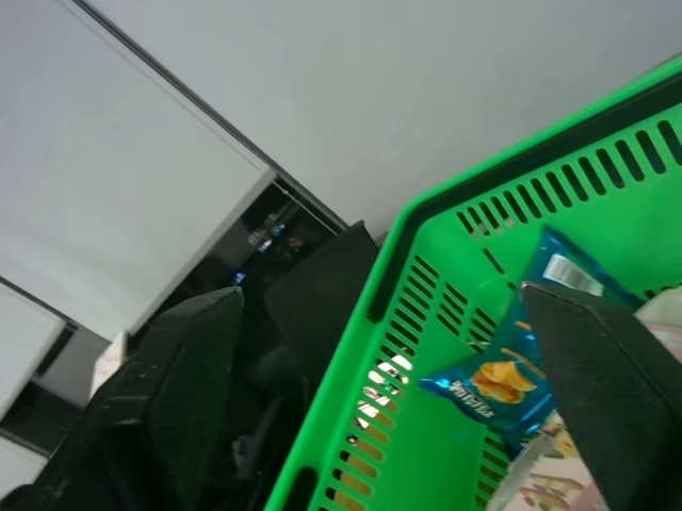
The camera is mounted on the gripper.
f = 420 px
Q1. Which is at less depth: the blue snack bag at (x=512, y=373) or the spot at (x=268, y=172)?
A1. blue snack bag at (x=512, y=373)

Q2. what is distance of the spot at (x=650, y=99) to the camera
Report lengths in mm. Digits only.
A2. 238

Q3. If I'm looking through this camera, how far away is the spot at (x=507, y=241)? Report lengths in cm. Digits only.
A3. 35.2

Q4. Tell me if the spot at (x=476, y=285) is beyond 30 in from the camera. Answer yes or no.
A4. No

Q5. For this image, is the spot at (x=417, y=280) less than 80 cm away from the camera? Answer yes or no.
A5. Yes

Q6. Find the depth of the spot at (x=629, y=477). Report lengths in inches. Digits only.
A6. 2.6

